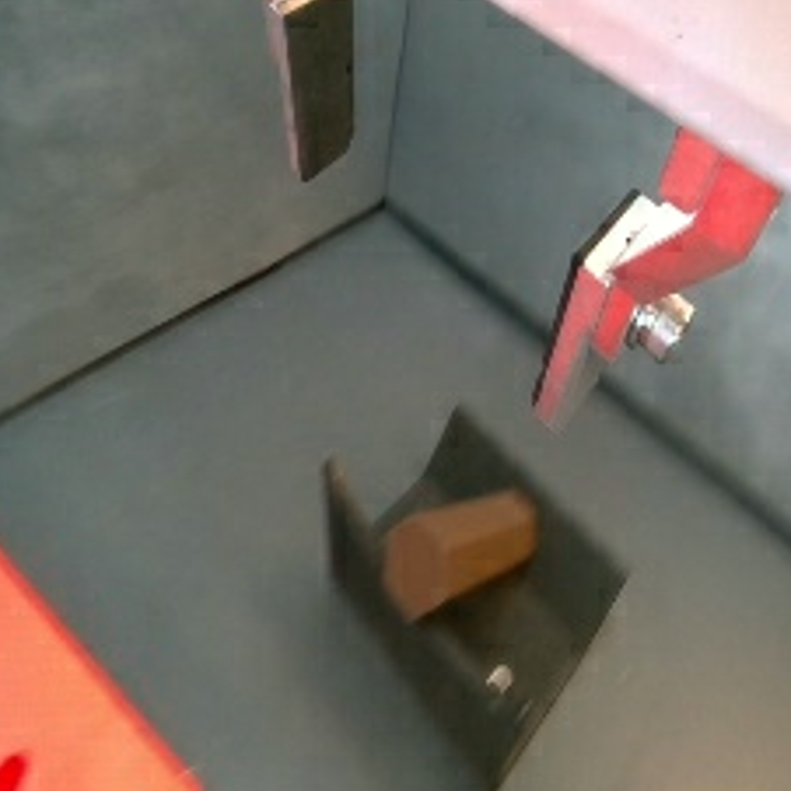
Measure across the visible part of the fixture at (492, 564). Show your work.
True size: about 11.0 cm
Edge pixels: (389, 642), (566, 510)
Size in the image = sqrt((566 - 389)^2 + (642 - 510)^2) = 221 px
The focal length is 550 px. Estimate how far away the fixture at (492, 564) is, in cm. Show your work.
Depth = focal length * true size / size in the image = 550 * 11.0 / 221 = 27.4 cm
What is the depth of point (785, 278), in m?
0.354
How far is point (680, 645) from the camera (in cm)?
29.7
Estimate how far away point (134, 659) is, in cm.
28.0
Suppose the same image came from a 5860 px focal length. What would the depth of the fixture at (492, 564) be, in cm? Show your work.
Depth = focal length * true size / size in the image = 5860 * 11.0 / 221 = 291.7 cm
